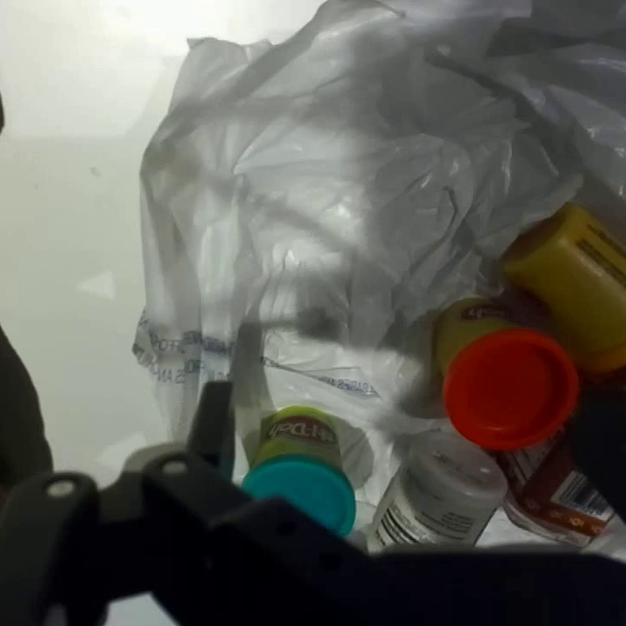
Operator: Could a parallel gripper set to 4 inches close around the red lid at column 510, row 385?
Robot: Yes
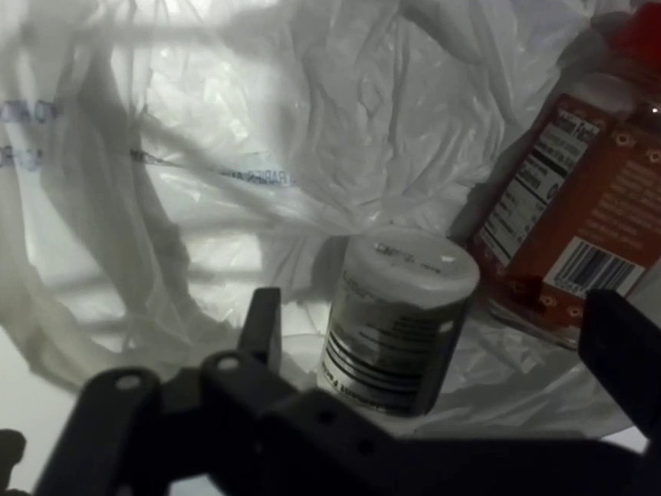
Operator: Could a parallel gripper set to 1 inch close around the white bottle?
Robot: No
